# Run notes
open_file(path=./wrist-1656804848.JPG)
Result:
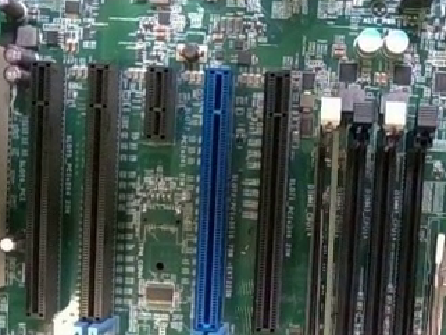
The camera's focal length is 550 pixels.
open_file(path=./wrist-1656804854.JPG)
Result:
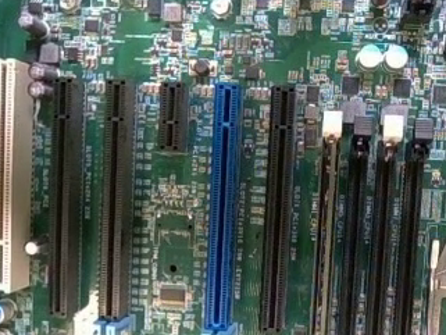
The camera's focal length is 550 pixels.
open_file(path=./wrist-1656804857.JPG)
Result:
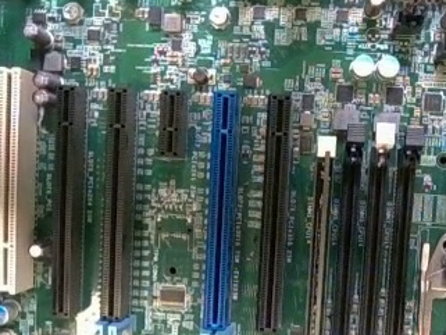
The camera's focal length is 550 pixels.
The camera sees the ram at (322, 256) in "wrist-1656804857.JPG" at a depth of 204 mm.
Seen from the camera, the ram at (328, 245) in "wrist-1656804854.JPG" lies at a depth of 198 mm.
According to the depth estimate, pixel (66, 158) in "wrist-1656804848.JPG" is 203 mm from the camera.
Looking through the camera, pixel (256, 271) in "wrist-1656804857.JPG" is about 212 mm away.
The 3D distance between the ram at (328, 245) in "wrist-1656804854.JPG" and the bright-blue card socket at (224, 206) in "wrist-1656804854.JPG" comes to 41 mm.
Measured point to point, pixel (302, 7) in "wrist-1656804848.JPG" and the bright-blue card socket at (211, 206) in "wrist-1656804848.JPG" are 76 mm apart.
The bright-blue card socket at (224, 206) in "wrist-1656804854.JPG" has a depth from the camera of 202 mm.
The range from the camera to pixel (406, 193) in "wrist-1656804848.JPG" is 185 mm.
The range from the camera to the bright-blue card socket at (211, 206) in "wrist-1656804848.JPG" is 188 mm.
